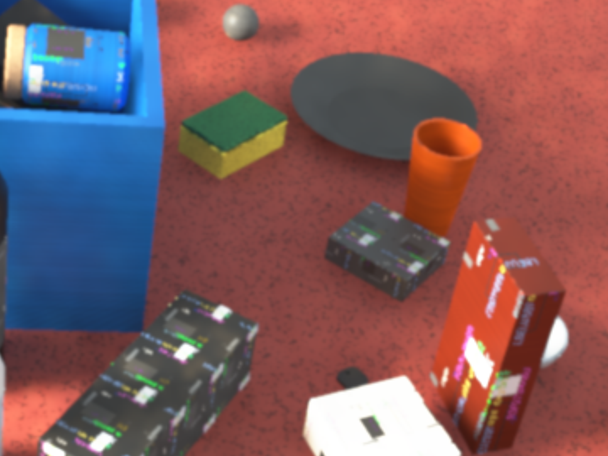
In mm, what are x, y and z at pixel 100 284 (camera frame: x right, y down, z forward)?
(-172, 48, 1184)

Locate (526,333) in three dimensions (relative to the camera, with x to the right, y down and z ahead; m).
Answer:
(0.172, 0.082, 1.091)

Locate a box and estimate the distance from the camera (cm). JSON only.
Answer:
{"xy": [144, 414], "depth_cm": 105.9}

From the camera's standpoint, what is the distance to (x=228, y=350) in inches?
44.34

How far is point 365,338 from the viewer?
126.2 cm

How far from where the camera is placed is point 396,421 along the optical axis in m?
1.13

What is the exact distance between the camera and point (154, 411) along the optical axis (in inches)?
41.85

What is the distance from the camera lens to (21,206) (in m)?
1.12

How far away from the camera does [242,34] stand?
1605 mm

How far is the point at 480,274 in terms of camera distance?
1123 mm

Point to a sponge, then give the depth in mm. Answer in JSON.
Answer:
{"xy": [232, 134], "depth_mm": 1412}

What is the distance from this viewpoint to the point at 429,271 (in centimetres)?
133.4
